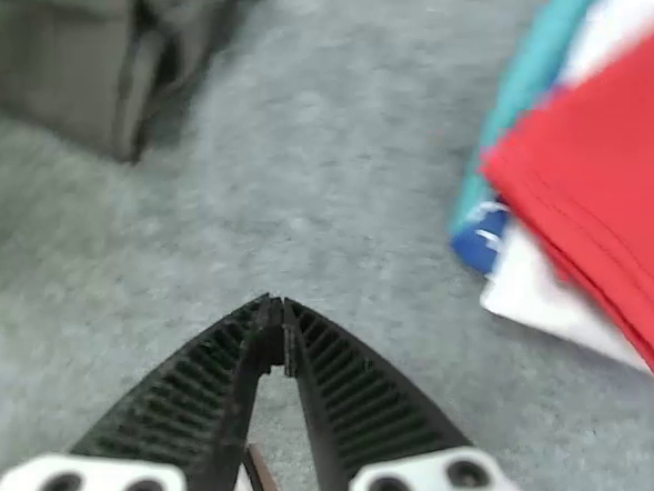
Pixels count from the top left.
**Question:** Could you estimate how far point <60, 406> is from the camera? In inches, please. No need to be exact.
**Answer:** 10 in

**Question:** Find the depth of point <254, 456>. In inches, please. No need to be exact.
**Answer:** 10 in

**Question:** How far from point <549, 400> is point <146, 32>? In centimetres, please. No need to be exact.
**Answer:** 27 cm

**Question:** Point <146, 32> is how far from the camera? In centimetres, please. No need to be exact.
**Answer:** 20 cm

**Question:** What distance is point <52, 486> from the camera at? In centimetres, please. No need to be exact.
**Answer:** 7 cm

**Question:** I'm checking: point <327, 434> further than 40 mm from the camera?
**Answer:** yes

